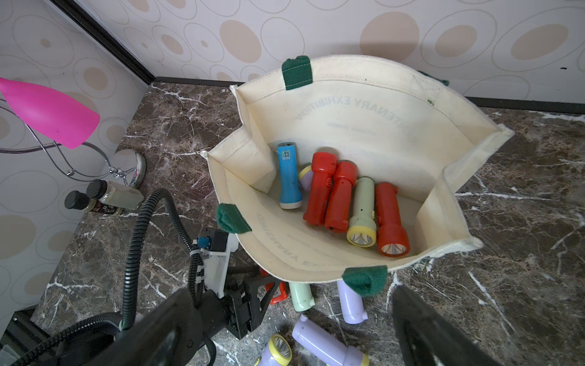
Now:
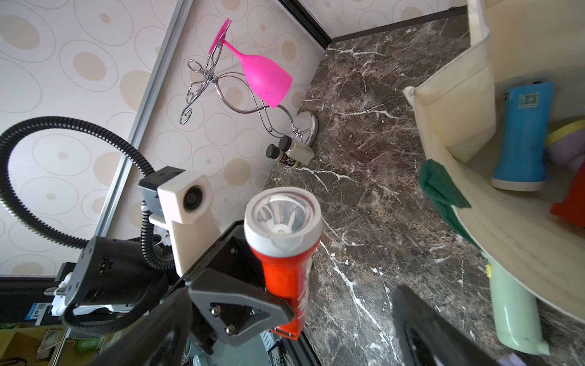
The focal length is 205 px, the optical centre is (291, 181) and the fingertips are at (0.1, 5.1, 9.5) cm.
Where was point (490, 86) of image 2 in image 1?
[260, 148]
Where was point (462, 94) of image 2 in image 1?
[242, 154]
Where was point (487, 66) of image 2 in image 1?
[251, 140]
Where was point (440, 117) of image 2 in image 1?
[235, 168]
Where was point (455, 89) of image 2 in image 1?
[236, 152]
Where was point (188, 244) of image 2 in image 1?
out of view
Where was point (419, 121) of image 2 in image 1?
[215, 174]
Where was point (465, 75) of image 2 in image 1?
[240, 144]
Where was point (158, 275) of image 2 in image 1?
out of view
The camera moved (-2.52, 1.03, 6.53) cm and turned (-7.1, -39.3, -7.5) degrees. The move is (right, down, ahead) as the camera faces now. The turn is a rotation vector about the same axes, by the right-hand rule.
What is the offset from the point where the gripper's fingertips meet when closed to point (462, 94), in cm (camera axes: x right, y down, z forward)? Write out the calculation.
Match in image 1: (242, 154)
Lens distortion: small
Corrected for the turn = (242, 154) rotated by (7.1, 39.3, 7.5) degrees = (397, 126)
Disparity in x = 397 - 462 = -65 px
Pixels from centre = 397 - 291 = 106 px
Depth = (focal length * move right - pixels from centre * move ahead) / disparity = (205 * (-2.52) - 106 * 6.53) / (-65) = (-516.6 - 692.18) / (-65) = -1208.78 / (-65) = 18.6 cm
Right of the camera ≈ 15.6 cm
Down from the camera ≈ -7.4 cm
Offset = (right, down, depth) - fingertips = (15.6, -7.4, 18.6) - (0.1, 5.1, 9.5) = (15.5, -12.5, 9.1) cm
Between the fingers? no
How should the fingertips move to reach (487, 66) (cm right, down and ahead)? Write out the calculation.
Match in image 1: (251, 140)
Lens distortion: small
Corrected for the turn = (251, 140) rotated by (7.1, 39.3, 7.5) degrees = (412, 109)
Disparity in x = 412 - 487 = -75 px
Pixels from centre = 412 - 291 = 121 px
Depth = (focal length * move right - pixels from centre * move ahead) / disparity = (205 * (-2.52) - 121 * 6.53) / (-75) = (-516.6 - 790.13) / (-75) = -1306.73 / (-75) = 17.4 cm
Right of the camera ≈ 16.7 cm
Down from the camera ≈ -9.1 cm
Offset = (right, down, depth) - fingertips = (16.7, -9.1, 17.4) - (0.1, 5.1, 9.5) = (16.6, -14.2, 7.9) cm
Between the fingers? no
